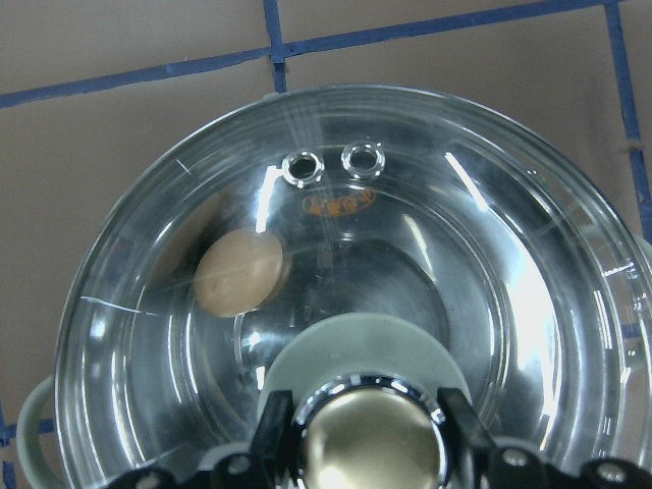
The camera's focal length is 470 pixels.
Which is closer: the spot at pixel <37, 60>, the lid at <489, 233>? Tell me briefly.
That's the lid at <489, 233>.
Depth reading at the spot at pixel <159, 470>? Tell me briefly.
It's about 11.1 centimeters away.
Say the depth of the egg at <239, 273>. Tell me briefly.
Maybe 25.9 centimeters.
Which has more distance from the camera: the spot at pixel <586, 238> or the spot at pixel <488, 455>? Tell me briefly.
It's the spot at pixel <586, 238>.
From the camera, how far is the spot at pixel <380, 35>? Tell me briefly.
It's 33.8 centimeters away.
